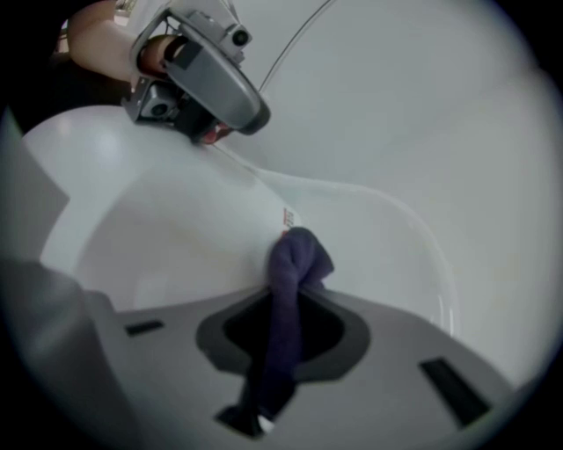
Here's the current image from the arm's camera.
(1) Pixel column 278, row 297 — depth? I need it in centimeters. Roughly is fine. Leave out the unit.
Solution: 9
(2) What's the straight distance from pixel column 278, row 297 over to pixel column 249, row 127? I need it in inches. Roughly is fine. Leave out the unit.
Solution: 5
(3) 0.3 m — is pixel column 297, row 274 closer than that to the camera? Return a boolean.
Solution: true
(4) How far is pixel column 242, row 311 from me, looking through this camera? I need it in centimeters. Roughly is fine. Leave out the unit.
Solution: 6
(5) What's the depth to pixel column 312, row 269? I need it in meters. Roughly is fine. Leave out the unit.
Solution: 0.12
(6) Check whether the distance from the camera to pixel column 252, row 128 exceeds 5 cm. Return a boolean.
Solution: true
